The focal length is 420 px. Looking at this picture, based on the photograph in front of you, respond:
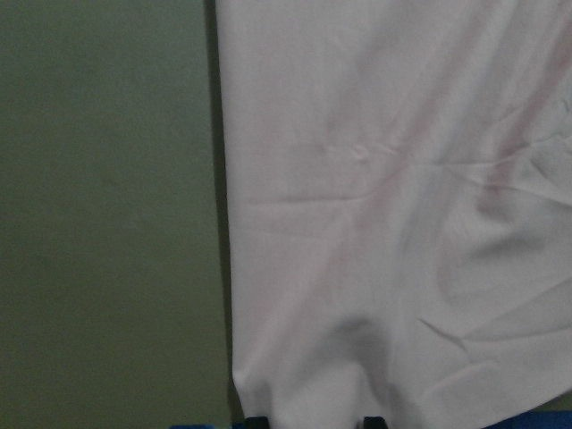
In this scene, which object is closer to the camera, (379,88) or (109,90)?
(109,90)

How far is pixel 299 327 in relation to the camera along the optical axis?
171mm

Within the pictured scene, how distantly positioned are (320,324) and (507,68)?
0.152 m

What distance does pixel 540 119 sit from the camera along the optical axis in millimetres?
204

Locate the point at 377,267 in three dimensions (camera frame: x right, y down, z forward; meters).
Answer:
(0.039, 0.022, 0.179)

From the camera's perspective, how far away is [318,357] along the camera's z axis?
0.568ft

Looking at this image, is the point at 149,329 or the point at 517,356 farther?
the point at 517,356

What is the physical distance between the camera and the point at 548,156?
204 mm

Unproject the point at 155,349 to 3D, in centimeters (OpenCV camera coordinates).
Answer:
(-4.9, 5.0, 15.7)

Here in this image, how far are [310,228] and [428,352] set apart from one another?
7.9cm

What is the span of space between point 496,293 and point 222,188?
138 mm

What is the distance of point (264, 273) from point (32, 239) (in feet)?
0.281

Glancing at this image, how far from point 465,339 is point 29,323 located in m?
0.180

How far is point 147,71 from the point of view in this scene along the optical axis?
0.159 metres

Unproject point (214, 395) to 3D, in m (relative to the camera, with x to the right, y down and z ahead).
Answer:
(-0.028, 0.069, 0.162)

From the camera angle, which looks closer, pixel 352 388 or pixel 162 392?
pixel 162 392

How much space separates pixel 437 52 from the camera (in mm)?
192

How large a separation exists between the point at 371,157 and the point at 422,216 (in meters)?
0.035

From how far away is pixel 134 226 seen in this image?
6.16 inches

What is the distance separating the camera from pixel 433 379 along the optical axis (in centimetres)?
18.8

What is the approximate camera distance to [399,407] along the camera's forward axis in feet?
0.610
